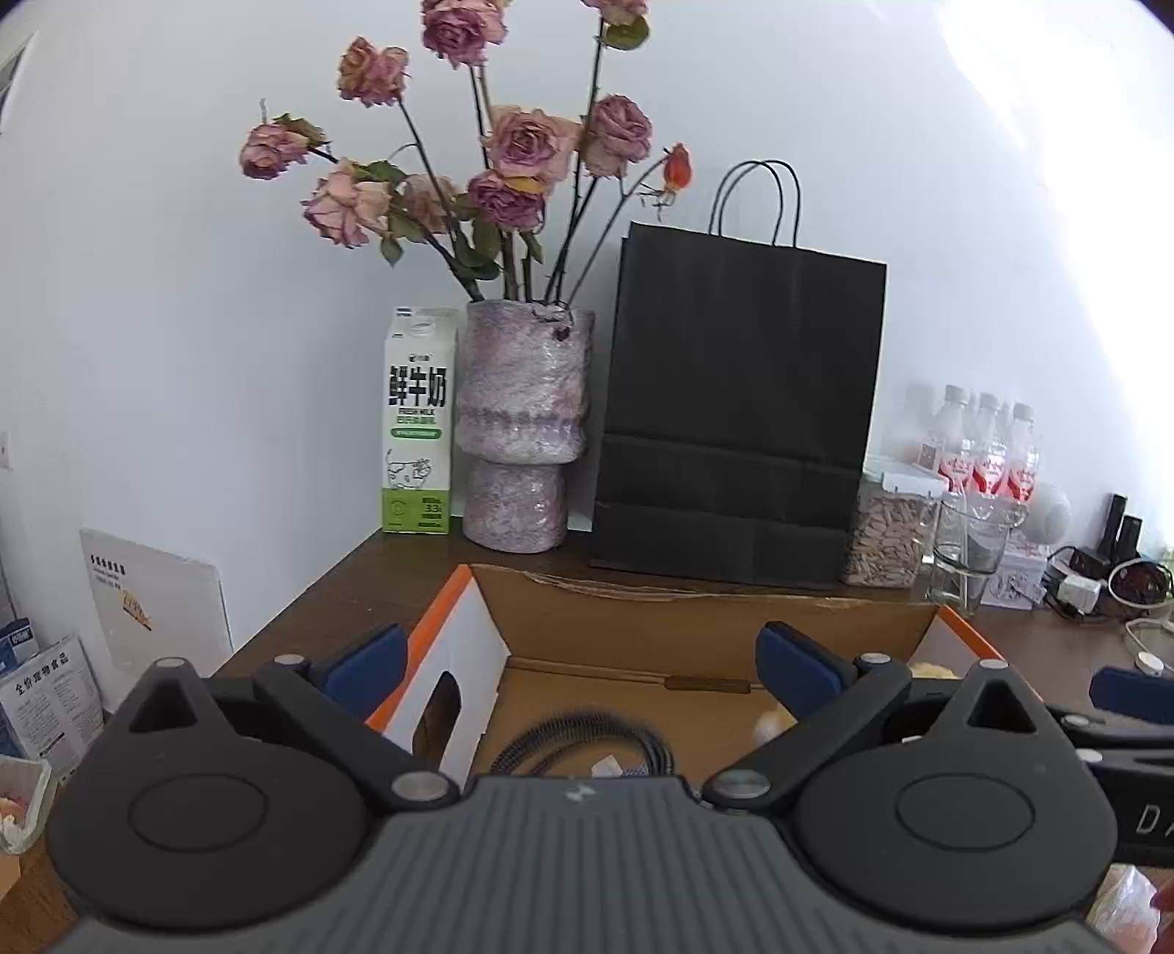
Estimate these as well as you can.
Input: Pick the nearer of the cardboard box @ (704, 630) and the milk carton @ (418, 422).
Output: The cardboard box sits closer.
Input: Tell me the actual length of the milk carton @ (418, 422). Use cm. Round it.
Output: It's about 24 cm long.
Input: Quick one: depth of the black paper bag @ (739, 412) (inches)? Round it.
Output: About 19 in.
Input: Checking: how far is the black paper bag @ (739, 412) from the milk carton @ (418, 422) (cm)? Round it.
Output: About 31 cm, straight-line.
